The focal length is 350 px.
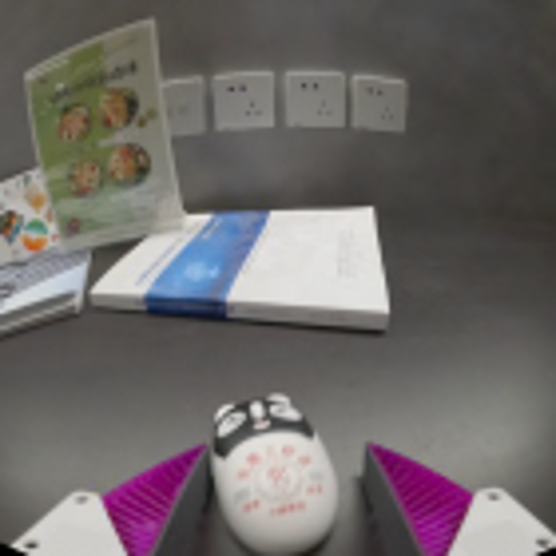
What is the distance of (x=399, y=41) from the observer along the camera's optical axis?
0.42 m

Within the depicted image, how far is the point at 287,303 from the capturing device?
0.979 ft

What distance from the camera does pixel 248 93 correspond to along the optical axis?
18.02 inches

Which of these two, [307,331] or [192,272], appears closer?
[307,331]

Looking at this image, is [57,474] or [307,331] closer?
[57,474]

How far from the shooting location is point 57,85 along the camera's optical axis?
35.0 cm

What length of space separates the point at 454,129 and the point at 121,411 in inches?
23.78

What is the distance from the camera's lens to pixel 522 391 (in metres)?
0.21

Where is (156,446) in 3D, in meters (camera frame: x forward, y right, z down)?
(0.194, -0.079, 0.106)

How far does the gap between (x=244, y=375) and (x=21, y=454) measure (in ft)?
0.62

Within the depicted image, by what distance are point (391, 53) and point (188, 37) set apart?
30.4 cm

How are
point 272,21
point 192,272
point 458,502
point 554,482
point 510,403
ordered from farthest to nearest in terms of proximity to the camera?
point 272,21, point 192,272, point 510,403, point 554,482, point 458,502

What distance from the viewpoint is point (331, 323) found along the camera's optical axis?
29.6cm

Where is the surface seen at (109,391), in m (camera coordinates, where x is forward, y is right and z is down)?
(0.237, -0.132, 0.085)

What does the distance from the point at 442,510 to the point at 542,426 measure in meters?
0.17

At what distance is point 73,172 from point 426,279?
1.602 ft

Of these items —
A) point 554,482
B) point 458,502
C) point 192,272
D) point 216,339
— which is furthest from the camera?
point 192,272

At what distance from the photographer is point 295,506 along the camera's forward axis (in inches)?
4.42

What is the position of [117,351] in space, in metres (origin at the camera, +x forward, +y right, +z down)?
(0.281, -0.143, 0.062)

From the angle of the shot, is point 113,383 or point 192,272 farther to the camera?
point 192,272

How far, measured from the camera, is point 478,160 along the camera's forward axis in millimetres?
518

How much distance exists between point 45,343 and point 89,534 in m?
0.29

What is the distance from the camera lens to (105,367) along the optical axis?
26.3 cm
